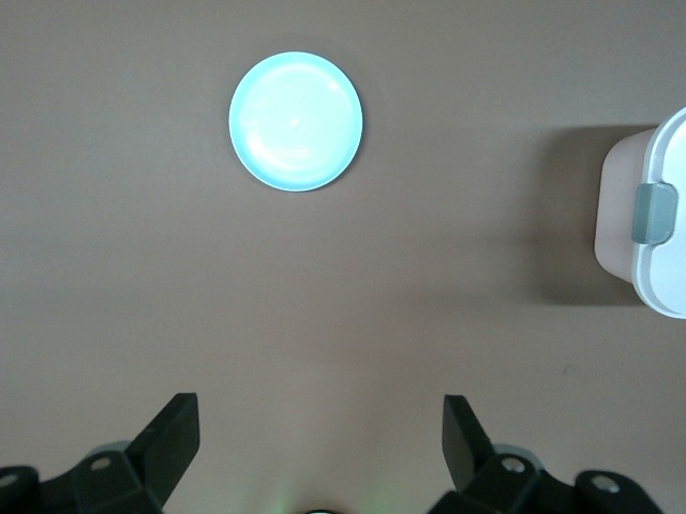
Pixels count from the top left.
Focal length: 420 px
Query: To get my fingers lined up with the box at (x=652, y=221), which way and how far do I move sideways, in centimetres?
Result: Right by 33.6 centimetres
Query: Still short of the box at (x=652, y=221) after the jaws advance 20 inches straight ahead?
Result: No
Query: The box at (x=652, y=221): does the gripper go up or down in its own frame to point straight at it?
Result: Up
